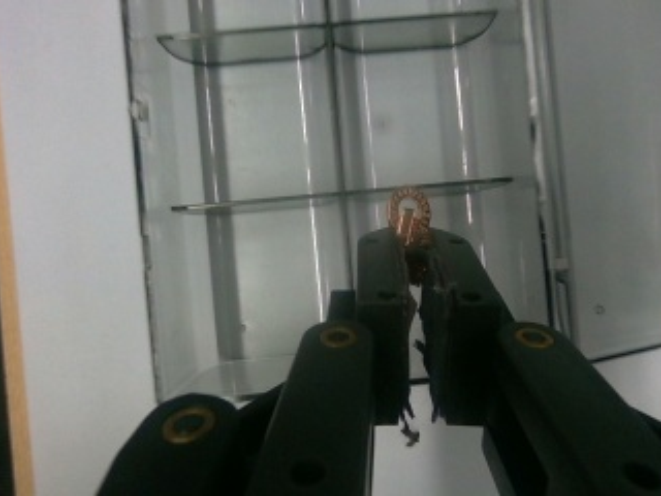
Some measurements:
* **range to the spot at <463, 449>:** 17.8 cm
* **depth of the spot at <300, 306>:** 17.9 cm
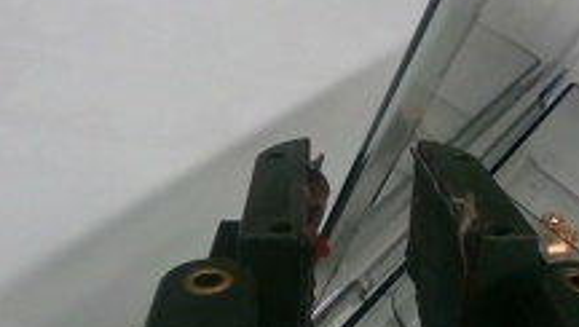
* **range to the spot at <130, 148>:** 21.6 cm
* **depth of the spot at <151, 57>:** 25.0 cm
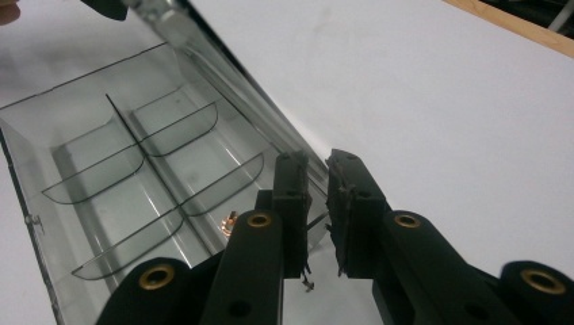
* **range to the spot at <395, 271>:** 6.5 cm
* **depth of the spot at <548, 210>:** 19.1 cm
